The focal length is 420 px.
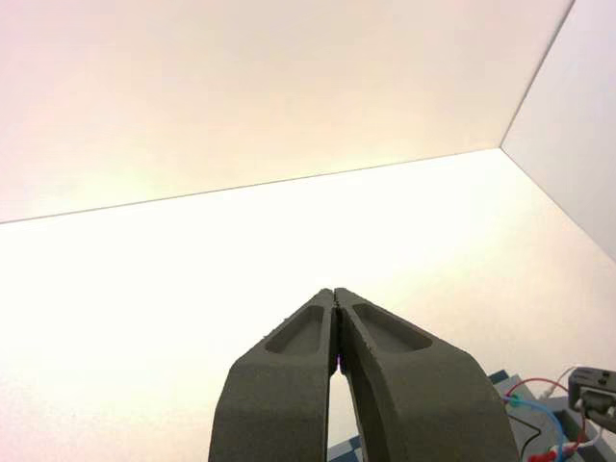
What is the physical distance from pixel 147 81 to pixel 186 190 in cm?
20.2

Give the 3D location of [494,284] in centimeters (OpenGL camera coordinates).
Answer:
(29.8, -8.5, -66.4)

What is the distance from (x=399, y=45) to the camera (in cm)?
65.9

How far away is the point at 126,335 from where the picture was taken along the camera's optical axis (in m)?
0.538

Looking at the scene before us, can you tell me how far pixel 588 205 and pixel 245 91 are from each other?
2.118ft

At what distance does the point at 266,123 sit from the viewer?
2.200 ft

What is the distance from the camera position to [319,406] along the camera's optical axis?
7.1 cm

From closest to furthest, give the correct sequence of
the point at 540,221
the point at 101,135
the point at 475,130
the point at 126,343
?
the point at 126,343 → the point at 101,135 → the point at 540,221 → the point at 475,130

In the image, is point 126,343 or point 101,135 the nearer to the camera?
point 126,343

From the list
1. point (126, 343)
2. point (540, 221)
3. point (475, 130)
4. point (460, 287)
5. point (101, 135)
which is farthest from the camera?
point (475, 130)

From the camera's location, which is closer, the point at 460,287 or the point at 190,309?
the point at 190,309

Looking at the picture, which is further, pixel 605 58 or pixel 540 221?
pixel 540 221

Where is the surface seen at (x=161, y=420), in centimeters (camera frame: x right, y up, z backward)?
(-16.7, -21.6, -47.1)

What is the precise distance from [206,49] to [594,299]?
0.701 m

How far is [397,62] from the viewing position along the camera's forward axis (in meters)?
0.678

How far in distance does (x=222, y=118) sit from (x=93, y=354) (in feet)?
1.226

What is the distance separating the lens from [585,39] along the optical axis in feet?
2.340

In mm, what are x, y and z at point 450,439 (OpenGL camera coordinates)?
(24, -35, -68)

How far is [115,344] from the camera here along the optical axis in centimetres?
52.8

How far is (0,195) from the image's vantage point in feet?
1.952

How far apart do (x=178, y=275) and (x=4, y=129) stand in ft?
0.962

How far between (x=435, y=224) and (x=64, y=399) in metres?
0.613

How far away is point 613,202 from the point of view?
2.349ft
